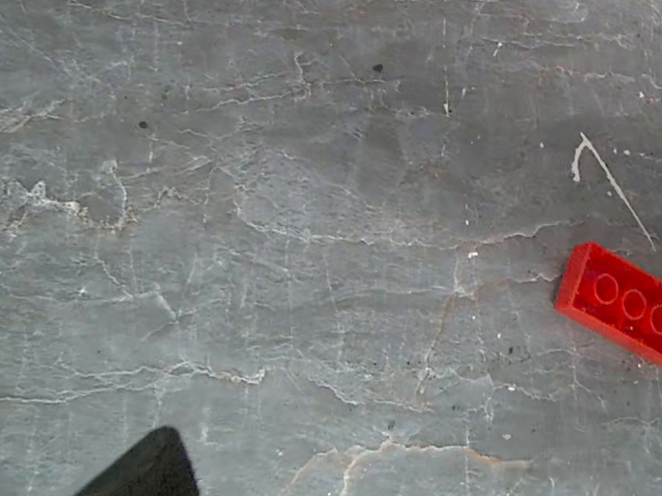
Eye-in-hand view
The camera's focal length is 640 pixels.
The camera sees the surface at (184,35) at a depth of 30 cm.
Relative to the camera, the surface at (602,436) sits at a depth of 30 cm.
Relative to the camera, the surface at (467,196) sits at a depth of 31 cm.
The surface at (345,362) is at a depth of 29 cm.
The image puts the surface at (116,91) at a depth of 30 cm.
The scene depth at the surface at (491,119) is 31 cm.
